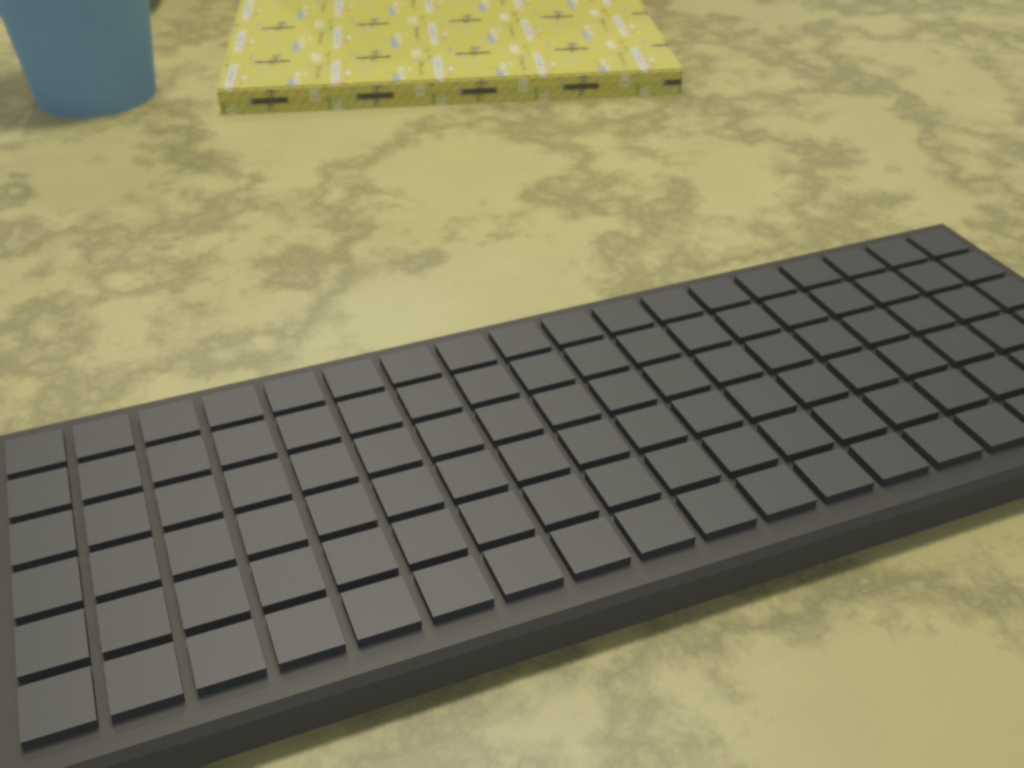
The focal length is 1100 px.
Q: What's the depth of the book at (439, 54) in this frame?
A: 58.3 cm.
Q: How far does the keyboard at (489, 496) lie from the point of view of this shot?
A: 30.6 cm.
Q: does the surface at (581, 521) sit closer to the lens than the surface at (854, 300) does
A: Yes.
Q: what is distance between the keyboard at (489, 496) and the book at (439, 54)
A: 34.7 cm.
